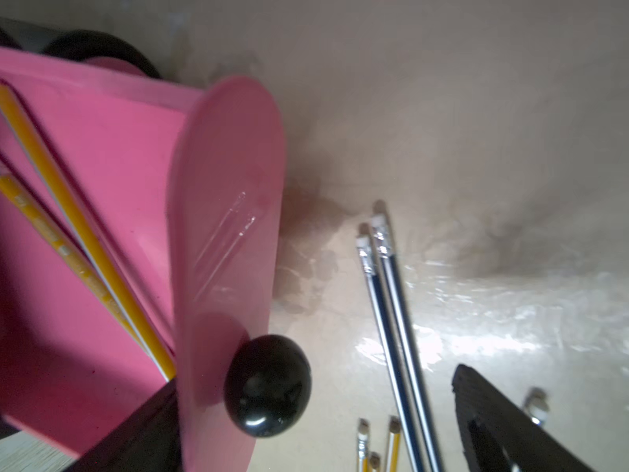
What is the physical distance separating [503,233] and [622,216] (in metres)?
0.036

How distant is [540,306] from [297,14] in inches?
6.43

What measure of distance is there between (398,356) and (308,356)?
0.064m

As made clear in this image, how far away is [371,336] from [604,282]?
10.4 centimetres

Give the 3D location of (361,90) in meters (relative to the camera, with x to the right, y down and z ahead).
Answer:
(0.022, -0.062, 0.119)

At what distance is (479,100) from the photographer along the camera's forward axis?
0.324 ft

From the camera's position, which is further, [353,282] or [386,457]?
[386,457]

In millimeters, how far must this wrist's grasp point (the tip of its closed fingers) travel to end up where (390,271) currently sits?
59

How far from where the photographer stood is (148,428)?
0.070 m

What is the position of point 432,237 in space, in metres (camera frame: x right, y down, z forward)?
(0.056, 0.001, 0.121)

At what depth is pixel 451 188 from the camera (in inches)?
4.40

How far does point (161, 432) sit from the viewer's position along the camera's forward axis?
0.245ft

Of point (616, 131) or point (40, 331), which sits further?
point (40, 331)

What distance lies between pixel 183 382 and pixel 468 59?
0.137m

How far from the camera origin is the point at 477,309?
0.120 m

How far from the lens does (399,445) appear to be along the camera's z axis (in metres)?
0.165

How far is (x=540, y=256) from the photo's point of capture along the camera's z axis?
103 millimetres

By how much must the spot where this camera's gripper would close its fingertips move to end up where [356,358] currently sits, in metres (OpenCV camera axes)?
(0.020, 0.021, 0.068)

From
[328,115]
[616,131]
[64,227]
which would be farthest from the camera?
[64,227]

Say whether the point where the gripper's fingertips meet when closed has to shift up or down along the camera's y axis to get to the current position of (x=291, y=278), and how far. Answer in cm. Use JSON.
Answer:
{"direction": "up", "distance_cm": 2.5}

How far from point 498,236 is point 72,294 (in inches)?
9.24

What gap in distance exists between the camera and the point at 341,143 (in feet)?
0.426

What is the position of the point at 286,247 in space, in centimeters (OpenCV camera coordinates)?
(-1.7, 0.7, 16.5)

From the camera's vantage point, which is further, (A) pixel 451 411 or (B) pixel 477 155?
(A) pixel 451 411

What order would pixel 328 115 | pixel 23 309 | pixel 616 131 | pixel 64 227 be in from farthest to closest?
1. pixel 23 309
2. pixel 64 227
3. pixel 328 115
4. pixel 616 131

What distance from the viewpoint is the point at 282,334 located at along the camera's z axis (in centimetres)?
18.7

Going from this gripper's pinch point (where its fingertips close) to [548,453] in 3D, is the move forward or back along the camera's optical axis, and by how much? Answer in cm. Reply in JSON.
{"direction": "back", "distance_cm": 3.8}
